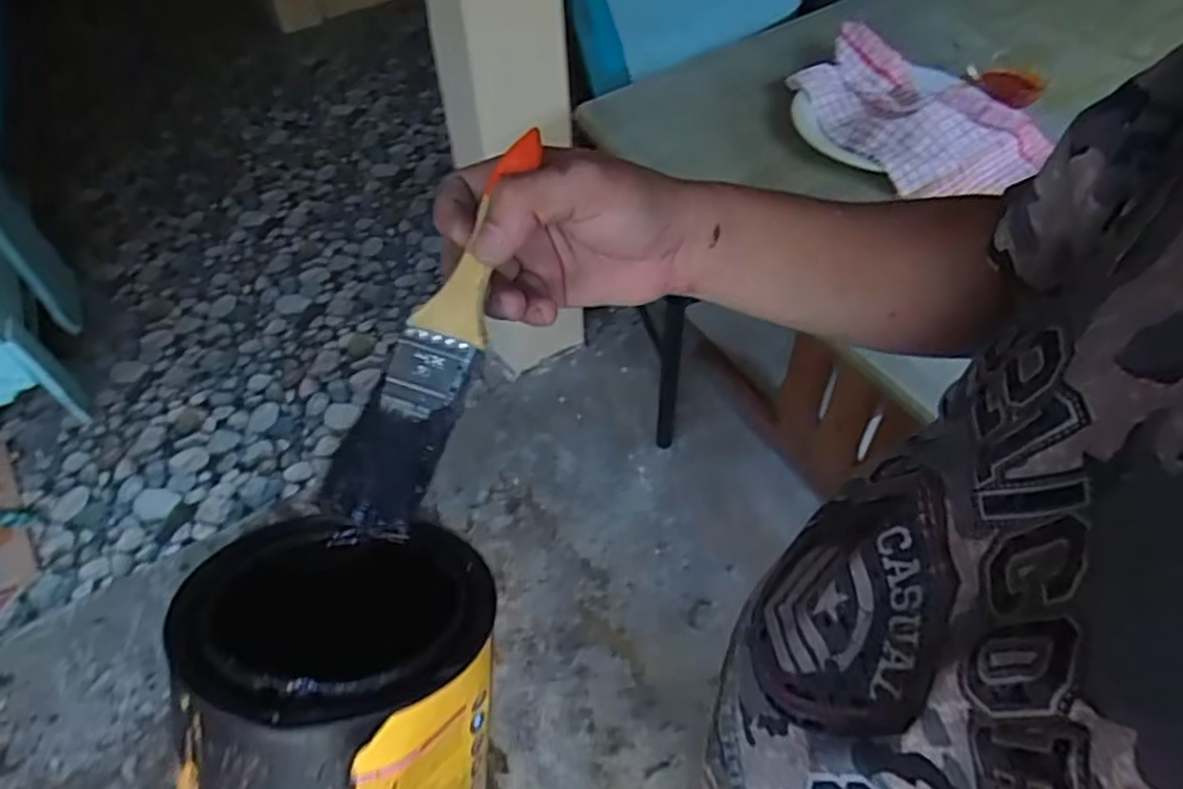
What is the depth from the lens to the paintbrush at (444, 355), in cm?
29.1
